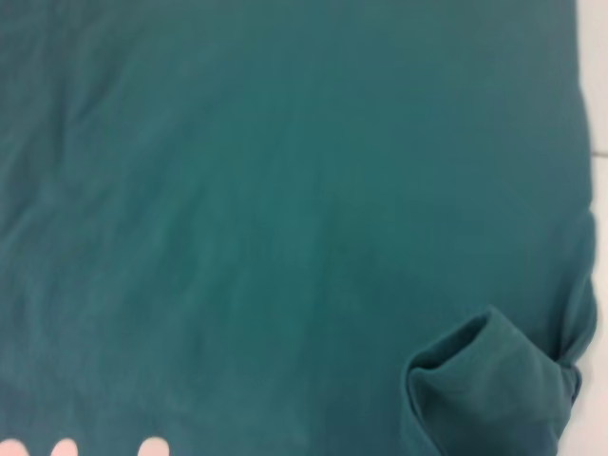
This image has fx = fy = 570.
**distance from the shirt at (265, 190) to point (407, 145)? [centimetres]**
about 7.8 cm

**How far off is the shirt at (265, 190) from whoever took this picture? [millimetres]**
about 287 mm

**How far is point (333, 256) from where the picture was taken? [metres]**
about 0.271 m

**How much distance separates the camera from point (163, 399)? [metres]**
about 0.241 m

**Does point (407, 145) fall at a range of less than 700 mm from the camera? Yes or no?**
yes

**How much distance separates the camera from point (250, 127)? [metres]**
about 0.303 m

